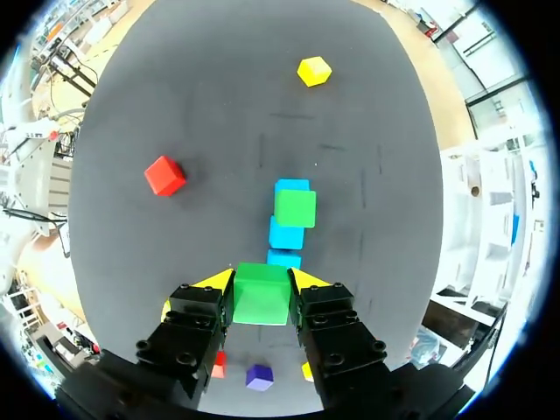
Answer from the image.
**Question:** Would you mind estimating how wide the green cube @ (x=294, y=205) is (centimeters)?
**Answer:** 3.3

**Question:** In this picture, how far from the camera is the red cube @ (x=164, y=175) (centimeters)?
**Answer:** 16.4

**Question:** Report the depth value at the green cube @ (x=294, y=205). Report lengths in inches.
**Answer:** 5.7

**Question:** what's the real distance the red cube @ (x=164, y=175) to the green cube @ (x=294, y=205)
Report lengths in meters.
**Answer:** 0.130

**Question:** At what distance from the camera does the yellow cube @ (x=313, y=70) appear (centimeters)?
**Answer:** 18.2

